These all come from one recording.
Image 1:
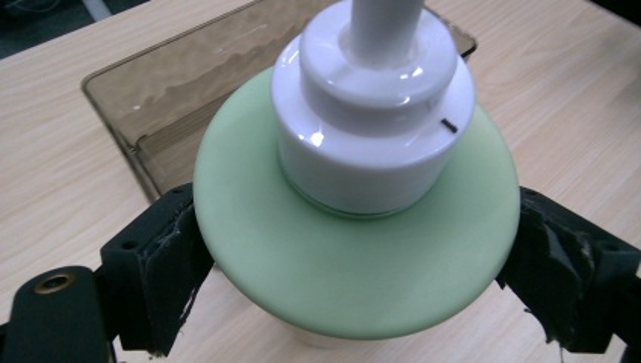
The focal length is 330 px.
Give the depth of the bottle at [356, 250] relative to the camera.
70 mm
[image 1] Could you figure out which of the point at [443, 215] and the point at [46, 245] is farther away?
the point at [46, 245]
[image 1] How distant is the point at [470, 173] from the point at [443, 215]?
14 mm
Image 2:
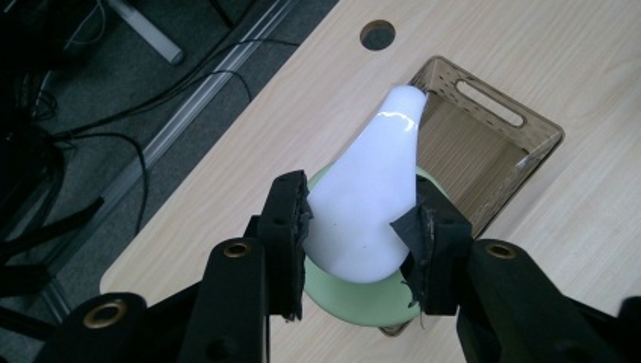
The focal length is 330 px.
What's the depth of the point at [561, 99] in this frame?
388 mm
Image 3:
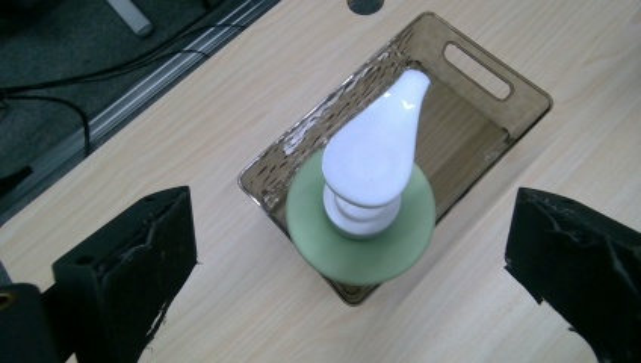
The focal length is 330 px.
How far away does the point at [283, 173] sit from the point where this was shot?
371 mm
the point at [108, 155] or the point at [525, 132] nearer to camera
the point at [525, 132]
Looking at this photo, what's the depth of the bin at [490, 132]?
370 mm
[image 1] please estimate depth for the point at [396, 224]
73 mm
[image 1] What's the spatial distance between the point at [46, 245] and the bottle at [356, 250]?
291 mm
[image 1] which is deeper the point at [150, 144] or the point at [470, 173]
the point at [150, 144]
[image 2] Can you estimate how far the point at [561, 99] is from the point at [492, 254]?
421 mm
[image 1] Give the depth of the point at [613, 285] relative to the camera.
62 mm
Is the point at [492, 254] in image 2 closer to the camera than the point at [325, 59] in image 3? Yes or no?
yes
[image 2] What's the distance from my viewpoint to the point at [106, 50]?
1395 mm
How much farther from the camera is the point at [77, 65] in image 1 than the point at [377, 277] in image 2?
250 mm
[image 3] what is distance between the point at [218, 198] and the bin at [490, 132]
319 mm
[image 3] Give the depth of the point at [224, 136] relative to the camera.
399 mm
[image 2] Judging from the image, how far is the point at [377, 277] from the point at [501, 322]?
44 mm
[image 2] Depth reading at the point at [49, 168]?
1322 mm
